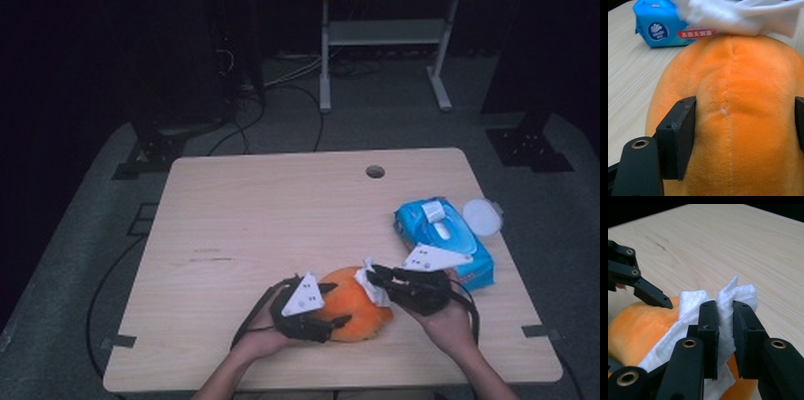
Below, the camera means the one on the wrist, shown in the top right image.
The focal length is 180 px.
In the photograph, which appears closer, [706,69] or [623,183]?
[623,183]

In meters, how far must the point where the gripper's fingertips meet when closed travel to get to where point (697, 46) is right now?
0.051

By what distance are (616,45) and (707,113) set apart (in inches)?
13.34

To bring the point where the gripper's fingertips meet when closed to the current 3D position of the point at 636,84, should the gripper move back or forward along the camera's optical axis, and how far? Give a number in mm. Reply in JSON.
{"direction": "forward", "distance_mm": 146}

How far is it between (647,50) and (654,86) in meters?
0.104

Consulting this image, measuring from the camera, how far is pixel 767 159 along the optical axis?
7.0 cm

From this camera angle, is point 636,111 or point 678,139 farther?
point 636,111

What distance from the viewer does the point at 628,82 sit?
266 mm

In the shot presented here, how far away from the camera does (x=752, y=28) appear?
112 mm

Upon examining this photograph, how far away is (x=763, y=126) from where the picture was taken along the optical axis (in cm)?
7.5

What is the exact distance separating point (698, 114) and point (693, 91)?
0.050 ft

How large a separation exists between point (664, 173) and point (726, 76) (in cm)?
4.8

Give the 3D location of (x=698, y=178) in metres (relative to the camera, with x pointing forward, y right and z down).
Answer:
(0.075, -0.003, 0.034)

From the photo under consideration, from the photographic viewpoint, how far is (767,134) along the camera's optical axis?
0.242 feet

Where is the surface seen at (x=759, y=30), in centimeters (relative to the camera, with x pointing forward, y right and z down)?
(11.5, 3.6, -4.5)

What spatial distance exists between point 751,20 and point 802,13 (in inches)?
10.98

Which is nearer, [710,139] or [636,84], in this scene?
[710,139]

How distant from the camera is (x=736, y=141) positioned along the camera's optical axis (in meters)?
0.073

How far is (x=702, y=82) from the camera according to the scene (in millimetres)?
92

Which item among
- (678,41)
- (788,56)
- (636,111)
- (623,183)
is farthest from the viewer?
(678,41)

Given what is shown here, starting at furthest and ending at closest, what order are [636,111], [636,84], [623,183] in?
[636,84] → [636,111] → [623,183]

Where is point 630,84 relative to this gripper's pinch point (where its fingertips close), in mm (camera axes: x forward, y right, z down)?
(150, -128, -26)

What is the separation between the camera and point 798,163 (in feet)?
0.250

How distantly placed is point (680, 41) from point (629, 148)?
0.832ft

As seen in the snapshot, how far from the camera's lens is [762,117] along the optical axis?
0.249ft

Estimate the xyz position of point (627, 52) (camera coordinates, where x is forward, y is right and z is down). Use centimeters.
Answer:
(32.9, -13.6, -7.9)

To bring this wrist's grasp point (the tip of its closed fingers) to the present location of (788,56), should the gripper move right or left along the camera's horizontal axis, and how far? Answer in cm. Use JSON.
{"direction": "right", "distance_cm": 2.4}
